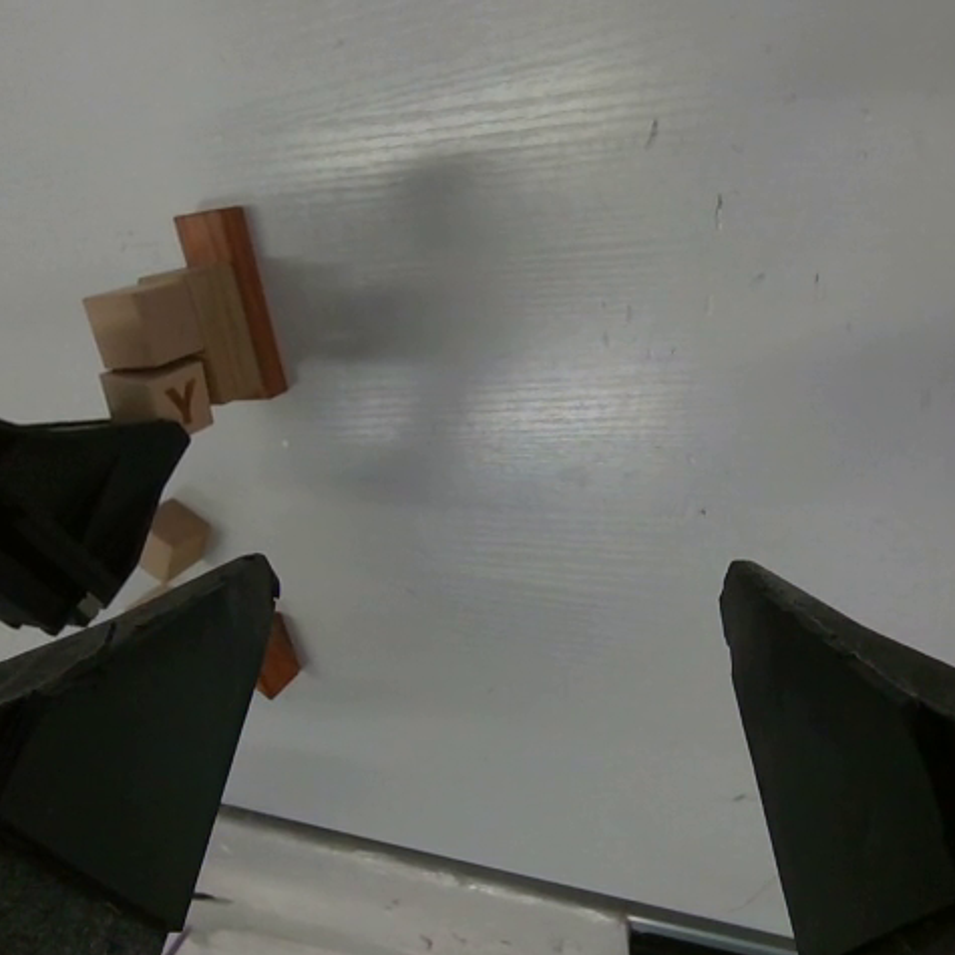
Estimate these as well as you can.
Which way should a virtual pan shift the view, left or right, so that the reddish-brown block seen at (x=280, y=668) drifts toward the edge?
Right.
If I tell someone to run a cable straight from the camera to one object, which needs more cable, the reddish-brown block seen at (x=280, y=668) or the plain tan cube seen at (x=141, y=322)?
The reddish-brown block.
